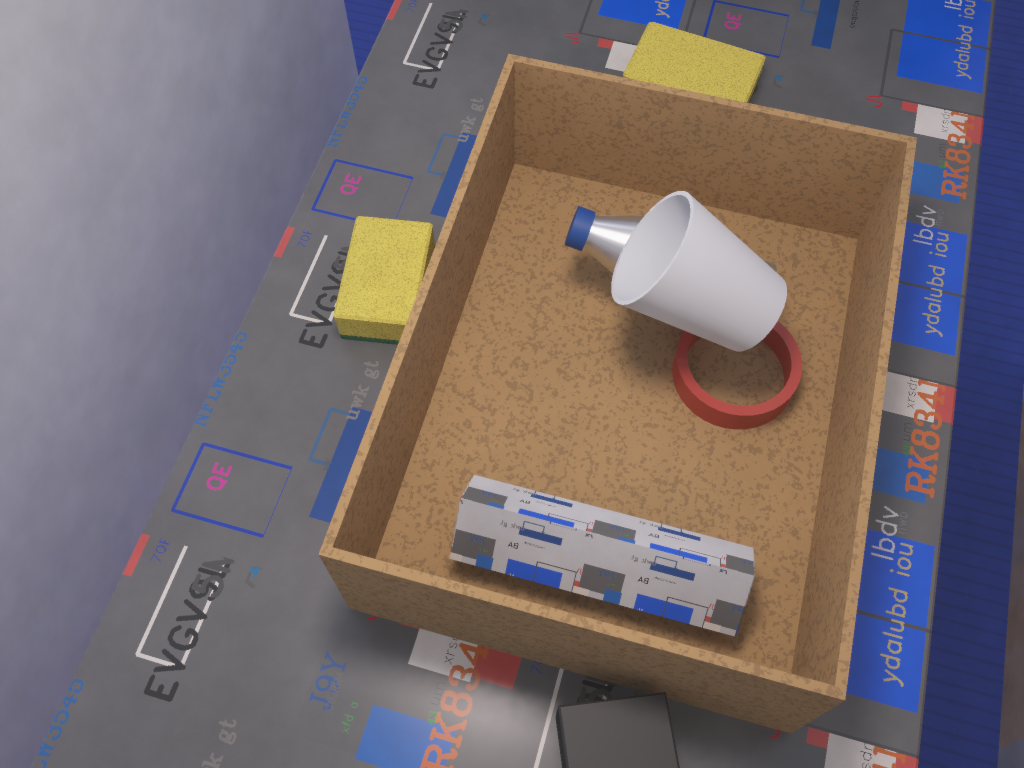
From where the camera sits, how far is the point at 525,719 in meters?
0.654

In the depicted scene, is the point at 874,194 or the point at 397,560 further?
the point at 874,194

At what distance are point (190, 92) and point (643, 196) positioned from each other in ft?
1.441

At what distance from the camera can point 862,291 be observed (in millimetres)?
744

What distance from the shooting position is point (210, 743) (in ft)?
2.127

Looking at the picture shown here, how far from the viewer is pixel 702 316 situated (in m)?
0.651

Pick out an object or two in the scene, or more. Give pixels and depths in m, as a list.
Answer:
- cup (699, 276): 0.632 m

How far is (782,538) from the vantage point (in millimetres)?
706

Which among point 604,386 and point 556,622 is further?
point 604,386

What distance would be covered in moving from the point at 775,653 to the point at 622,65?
527 millimetres

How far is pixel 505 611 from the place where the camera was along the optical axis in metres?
0.577

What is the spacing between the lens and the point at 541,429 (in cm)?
74.4

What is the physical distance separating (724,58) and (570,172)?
17.4 cm

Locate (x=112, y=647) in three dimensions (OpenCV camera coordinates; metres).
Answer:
(-0.266, 0.176, 0.676)

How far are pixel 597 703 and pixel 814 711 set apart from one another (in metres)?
0.126

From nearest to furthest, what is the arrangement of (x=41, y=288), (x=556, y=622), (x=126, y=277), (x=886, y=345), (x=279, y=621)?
(x=556, y=622), (x=886, y=345), (x=279, y=621), (x=41, y=288), (x=126, y=277)

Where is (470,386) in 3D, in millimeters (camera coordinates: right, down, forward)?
(-31, 2, 760)

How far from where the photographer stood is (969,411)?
1507mm
